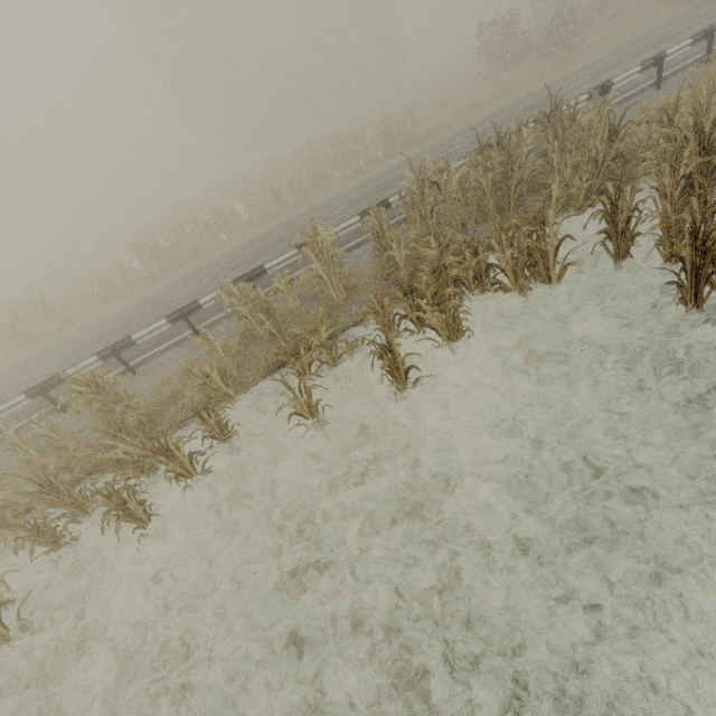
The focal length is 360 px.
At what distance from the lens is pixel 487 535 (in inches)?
169

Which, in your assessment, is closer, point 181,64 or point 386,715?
point 386,715

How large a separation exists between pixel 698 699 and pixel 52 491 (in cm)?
857

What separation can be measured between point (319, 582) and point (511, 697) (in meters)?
2.35

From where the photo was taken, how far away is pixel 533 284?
6918mm

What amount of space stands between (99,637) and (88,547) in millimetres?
1977

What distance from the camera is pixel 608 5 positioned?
24172 mm

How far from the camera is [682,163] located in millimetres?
5730

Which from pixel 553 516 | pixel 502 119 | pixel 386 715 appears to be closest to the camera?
pixel 386 715

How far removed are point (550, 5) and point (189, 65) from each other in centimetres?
3220

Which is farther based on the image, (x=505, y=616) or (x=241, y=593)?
(x=241, y=593)

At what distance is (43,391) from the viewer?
30.3ft

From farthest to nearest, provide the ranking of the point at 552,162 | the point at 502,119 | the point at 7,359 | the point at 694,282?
1. the point at 7,359
2. the point at 502,119
3. the point at 552,162
4. the point at 694,282

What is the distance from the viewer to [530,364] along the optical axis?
5.87 m

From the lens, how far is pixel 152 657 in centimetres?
469

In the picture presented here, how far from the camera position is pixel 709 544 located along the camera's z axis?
3354mm

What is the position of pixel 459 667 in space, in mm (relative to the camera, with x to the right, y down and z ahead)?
(992, 3029, 3506)

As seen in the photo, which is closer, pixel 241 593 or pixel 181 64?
pixel 241 593

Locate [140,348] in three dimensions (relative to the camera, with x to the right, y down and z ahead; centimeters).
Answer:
(-649, -28, 1067)

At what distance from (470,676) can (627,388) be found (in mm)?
3922

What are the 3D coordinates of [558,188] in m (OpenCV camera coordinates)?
(4.16, -3.51, 7.42)
